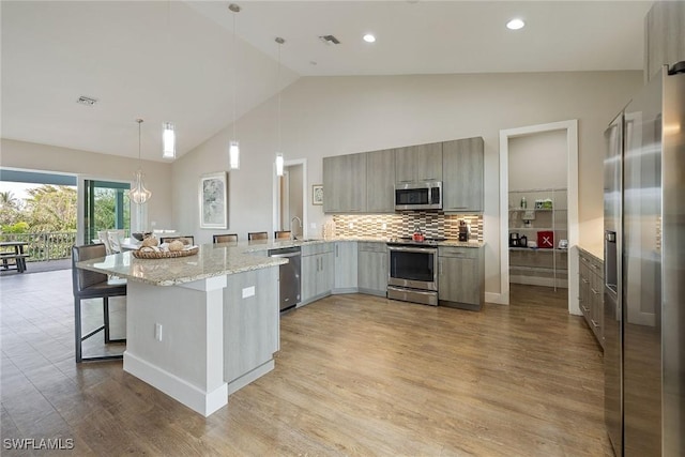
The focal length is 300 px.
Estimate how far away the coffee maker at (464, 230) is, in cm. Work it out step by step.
Edge pixels: (463, 219), (463, 241)
True span ≈ 32.6 cm
Apparent span = 241 − 219 = 22 px
Distance from the camera = focal length × true span ÷ apparent span = 300 × 32.6 ÷ 22 = 444.5 cm
